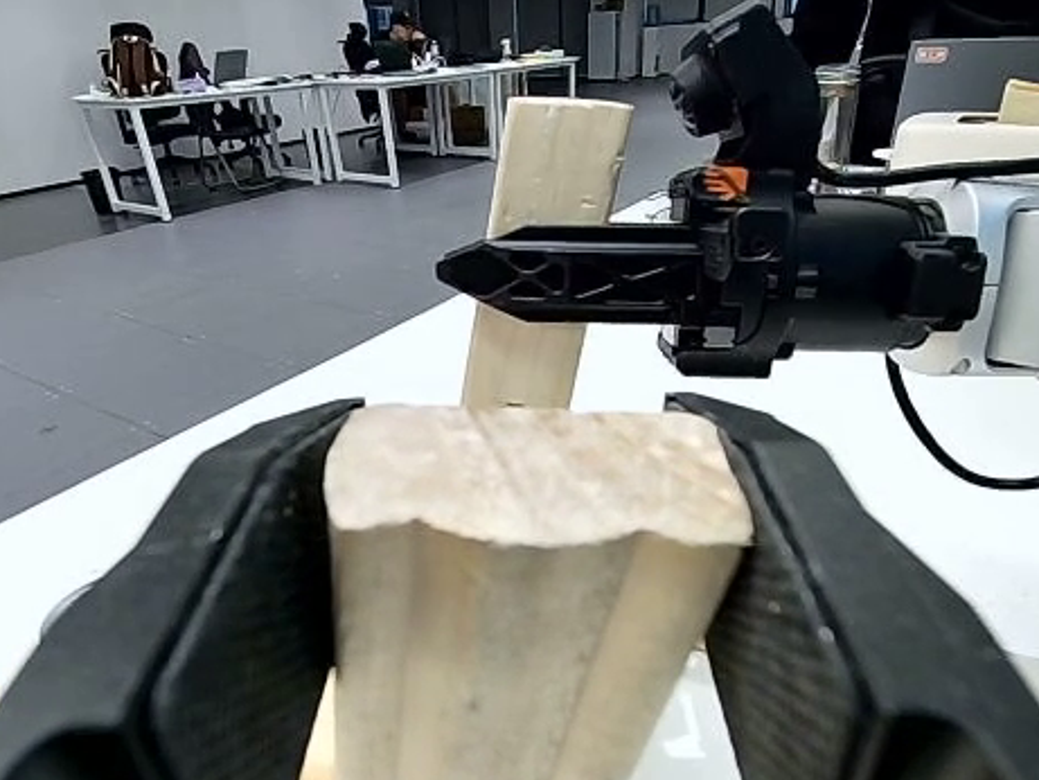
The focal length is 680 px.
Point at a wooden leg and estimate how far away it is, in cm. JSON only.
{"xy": [533, 560], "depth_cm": 6.5}
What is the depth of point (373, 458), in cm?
7.3
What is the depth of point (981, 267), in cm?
20.1
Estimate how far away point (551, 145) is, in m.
0.20
